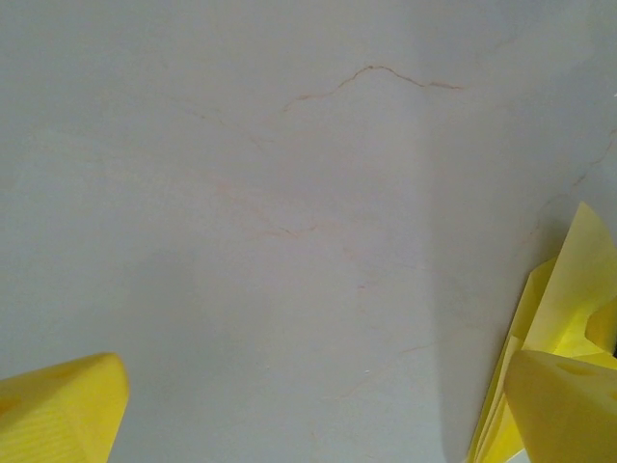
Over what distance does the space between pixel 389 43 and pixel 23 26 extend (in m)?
0.187

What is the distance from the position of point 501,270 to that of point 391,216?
89mm

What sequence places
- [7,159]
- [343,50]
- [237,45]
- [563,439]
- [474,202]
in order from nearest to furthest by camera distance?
[563,439] < [7,159] < [237,45] < [343,50] < [474,202]

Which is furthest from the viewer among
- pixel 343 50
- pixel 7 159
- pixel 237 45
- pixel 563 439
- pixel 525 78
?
pixel 525 78

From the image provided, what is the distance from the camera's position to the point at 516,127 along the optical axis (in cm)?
26.2

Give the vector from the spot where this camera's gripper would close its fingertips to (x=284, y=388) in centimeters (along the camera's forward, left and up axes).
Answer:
(9.4, 1.4, -4.3)

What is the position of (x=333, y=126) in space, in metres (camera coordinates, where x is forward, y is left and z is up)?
(0.211, -0.013, 0.058)

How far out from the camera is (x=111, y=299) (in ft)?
0.540

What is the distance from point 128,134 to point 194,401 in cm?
12.6

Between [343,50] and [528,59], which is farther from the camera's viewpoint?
[528,59]

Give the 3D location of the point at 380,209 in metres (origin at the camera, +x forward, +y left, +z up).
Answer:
(0.217, -0.041, 0.012)

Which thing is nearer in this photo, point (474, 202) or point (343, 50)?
point (343, 50)

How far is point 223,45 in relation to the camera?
0.633ft

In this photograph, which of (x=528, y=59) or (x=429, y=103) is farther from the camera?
(x=528, y=59)

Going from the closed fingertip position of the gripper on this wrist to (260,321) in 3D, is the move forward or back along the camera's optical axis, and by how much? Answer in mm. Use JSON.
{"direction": "forward", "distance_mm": 93}

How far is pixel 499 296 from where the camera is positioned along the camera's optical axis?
0.243 m

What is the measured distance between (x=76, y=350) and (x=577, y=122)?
0.356 metres

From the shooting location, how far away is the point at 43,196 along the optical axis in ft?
0.522

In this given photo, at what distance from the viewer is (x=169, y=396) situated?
0.554ft

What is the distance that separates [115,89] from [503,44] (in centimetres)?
25.4

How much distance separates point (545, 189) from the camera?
26.7 cm

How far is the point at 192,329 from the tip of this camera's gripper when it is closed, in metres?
0.099

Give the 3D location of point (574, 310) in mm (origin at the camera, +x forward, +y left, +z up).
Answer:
(252, -178, -53)

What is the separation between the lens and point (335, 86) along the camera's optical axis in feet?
0.701

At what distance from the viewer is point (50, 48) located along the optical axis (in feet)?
0.542

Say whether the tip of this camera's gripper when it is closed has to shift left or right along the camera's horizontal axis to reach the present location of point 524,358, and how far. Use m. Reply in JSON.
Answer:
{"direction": "right", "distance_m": 0.048}

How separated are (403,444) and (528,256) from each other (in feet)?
0.484
